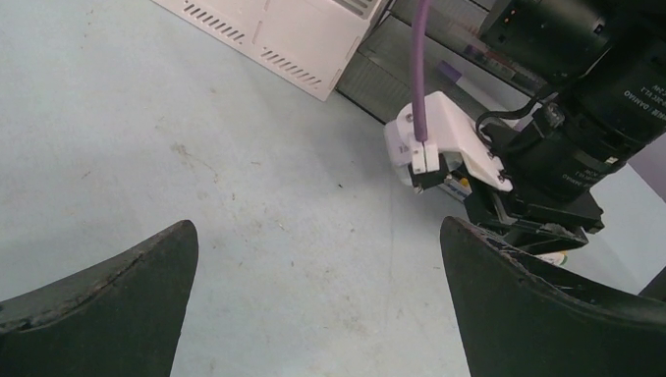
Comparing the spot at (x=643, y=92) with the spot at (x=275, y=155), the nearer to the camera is the spot at (x=643, y=92).
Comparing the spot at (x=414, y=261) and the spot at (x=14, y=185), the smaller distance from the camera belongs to the spot at (x=14, y=185).
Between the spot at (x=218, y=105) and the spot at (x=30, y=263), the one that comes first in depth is the spot at (x=30, y=263).
